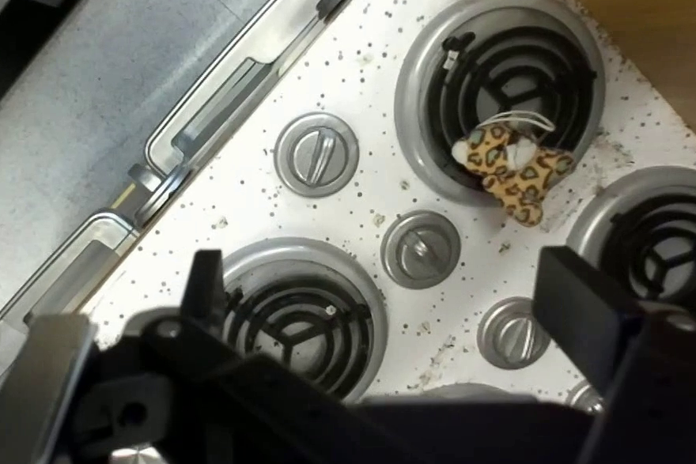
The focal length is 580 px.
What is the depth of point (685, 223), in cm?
39.2
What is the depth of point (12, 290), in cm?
91.5
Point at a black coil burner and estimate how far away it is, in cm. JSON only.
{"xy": [661, 220], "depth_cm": 38.5}
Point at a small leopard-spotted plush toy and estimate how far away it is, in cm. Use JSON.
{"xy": [521, 168], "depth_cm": 33.6}
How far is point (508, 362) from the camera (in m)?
0.41
